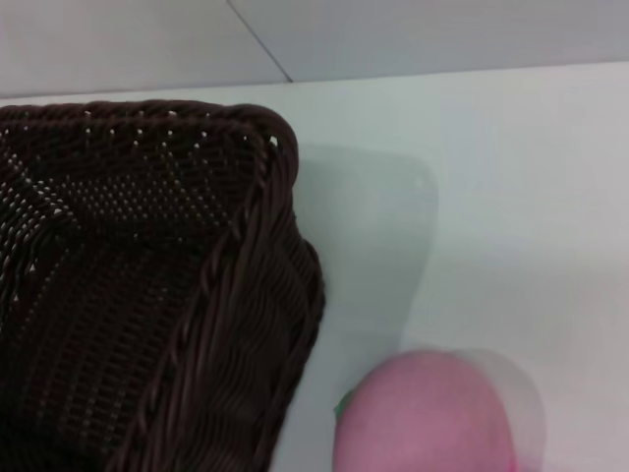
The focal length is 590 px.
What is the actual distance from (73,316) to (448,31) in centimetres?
27.6

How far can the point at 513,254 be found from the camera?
0.867 feet

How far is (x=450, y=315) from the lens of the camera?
10.42 inches

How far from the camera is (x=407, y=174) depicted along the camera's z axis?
315 mm

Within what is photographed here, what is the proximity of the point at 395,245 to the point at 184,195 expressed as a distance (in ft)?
0.371

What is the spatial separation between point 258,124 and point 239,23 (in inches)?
5.47

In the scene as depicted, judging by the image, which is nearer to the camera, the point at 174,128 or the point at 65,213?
the point at 174,128

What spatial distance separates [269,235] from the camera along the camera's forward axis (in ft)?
0.725

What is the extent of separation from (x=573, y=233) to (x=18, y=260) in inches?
13.51

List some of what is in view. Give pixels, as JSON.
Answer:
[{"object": "peach", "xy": [428, 414]}]

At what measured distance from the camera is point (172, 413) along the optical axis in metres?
0.185

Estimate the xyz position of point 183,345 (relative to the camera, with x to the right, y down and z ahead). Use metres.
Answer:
(-0.045, 0.035, 0.194)

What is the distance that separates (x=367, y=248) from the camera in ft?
1.002

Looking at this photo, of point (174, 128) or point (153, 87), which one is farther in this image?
point (153, 87)

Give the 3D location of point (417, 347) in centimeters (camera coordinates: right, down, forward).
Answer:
(4.2, 4.9, 26.4)

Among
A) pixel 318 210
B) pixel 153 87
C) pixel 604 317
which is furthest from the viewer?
pixel 153 87

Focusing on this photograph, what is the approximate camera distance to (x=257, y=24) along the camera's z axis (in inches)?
13.66

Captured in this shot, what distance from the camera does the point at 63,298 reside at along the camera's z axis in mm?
385
